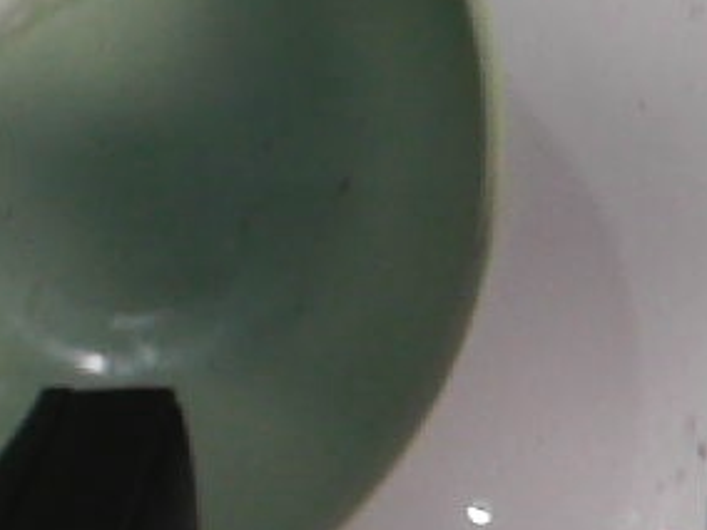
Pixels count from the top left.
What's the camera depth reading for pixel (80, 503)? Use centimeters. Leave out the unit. 9.5
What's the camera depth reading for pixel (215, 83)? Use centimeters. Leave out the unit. 22.6
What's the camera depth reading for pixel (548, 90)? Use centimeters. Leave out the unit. 21.9
